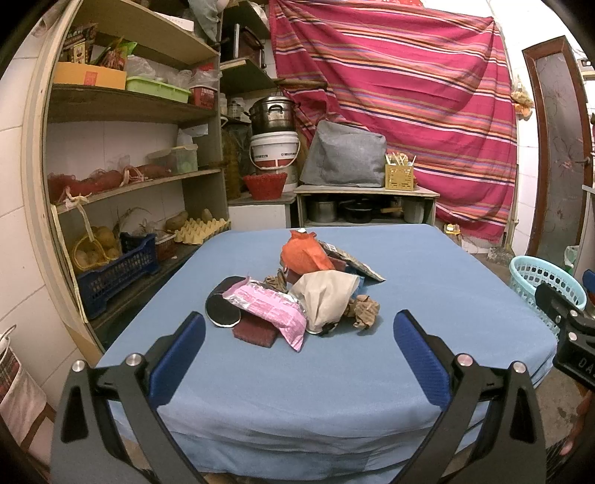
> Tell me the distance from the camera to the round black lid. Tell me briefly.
Somewhere near 31.4 centimeters.
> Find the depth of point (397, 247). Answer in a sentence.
The depth is 54.0 centimeters.
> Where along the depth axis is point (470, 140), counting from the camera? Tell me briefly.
Around 116.8 centimeters.
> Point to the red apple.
There isn't a red apple in this view.
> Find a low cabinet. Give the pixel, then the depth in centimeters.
(364, 201), 124.6 centimeters
